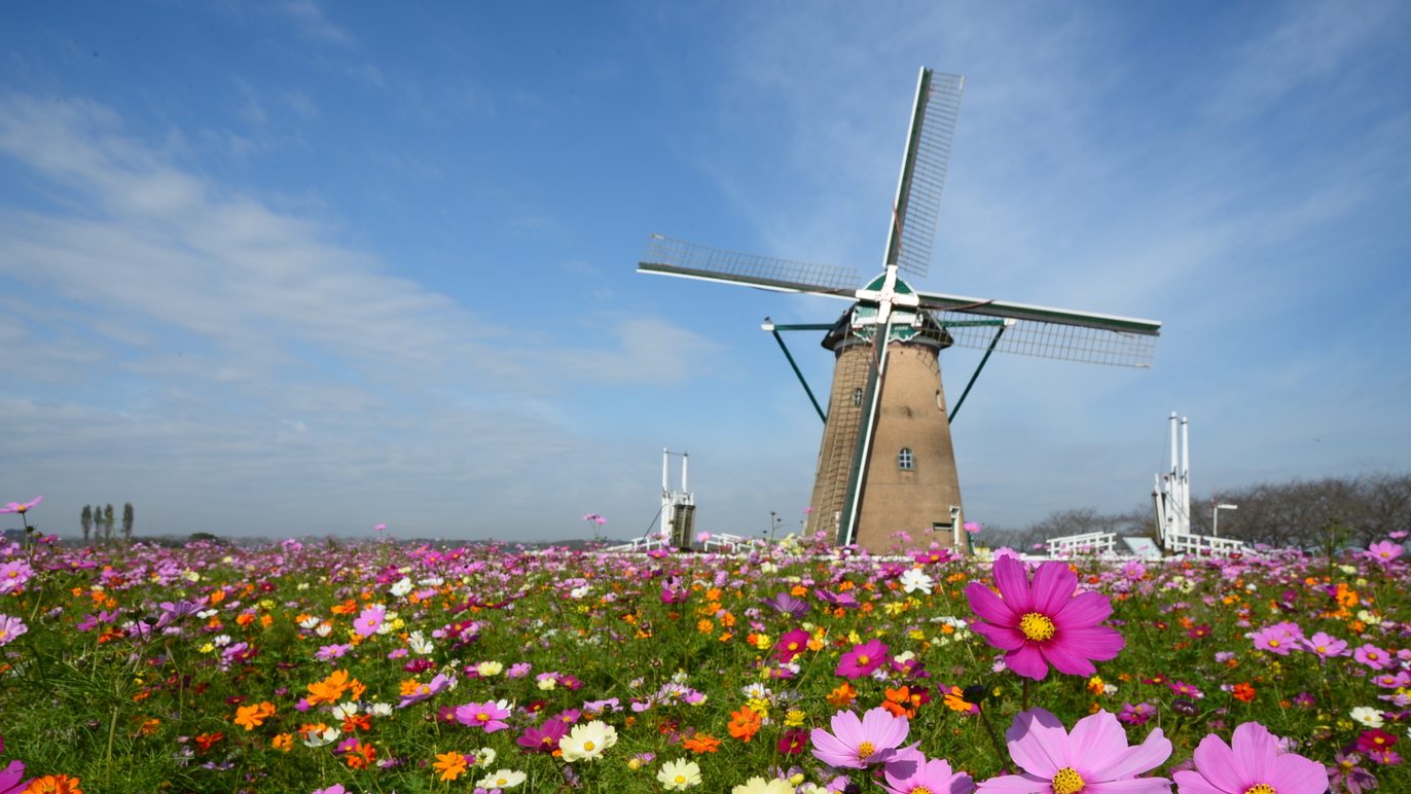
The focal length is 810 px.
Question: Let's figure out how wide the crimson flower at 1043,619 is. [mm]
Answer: 70 mm

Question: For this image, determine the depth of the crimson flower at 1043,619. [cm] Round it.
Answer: 35 cm

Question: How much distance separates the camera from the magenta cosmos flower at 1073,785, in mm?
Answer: 315 mm

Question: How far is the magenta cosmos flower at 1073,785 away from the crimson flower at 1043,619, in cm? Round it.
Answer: 7 cm

